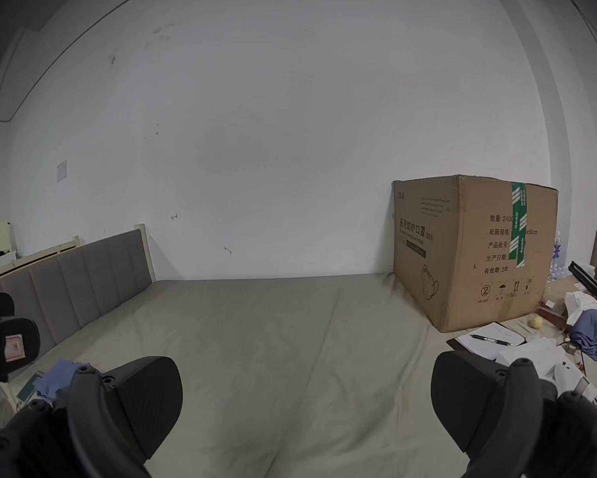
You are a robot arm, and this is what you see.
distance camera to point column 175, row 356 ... 56.2 centimeters
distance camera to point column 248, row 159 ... 112.1 centimeters
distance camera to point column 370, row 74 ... 96.3 centimeters
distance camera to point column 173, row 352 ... 58.2 centimeters
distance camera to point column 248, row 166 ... 112.8 centimeters
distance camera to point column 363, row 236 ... 114.9 centimeters
